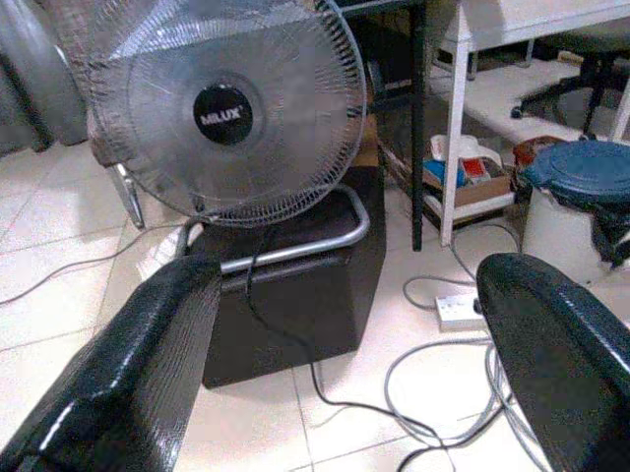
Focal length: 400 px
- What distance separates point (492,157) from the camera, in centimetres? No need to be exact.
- roughly 119 centimetres
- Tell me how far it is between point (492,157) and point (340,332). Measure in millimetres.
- roughly 719 millimetres
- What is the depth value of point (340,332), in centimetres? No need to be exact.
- roughly 88 centimetres
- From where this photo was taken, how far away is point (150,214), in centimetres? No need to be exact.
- roughly 149 centimetres
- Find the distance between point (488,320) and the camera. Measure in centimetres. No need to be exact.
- roughly 10 centimetres
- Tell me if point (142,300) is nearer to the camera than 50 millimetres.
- no
